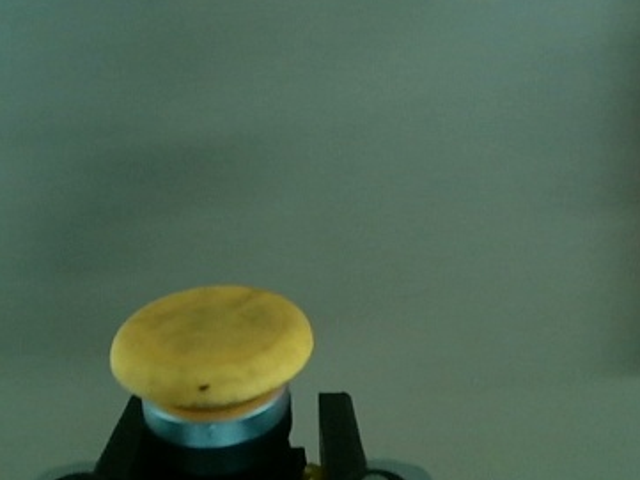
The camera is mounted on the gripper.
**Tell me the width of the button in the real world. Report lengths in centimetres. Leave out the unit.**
3.8

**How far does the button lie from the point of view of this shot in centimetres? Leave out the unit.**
12.5

